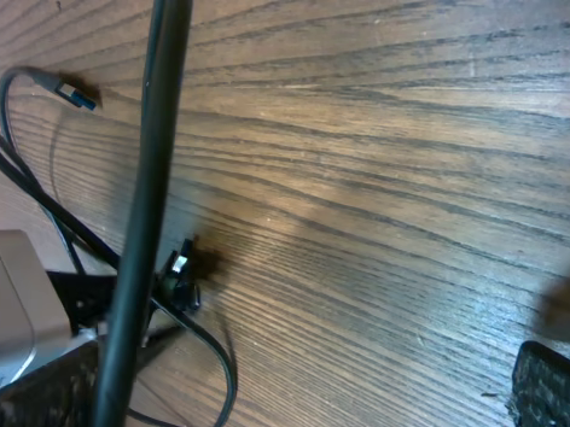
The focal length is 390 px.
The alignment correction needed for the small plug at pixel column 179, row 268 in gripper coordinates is 6.8 centimeters to the left and 2.6 centimeters down.
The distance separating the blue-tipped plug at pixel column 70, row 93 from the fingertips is 17.0 centimeters.
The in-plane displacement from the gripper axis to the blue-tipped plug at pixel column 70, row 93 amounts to 11.8 centimeters to the left and 4.8 centimeters up.
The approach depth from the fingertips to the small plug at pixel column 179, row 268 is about 8.1 centimeters.
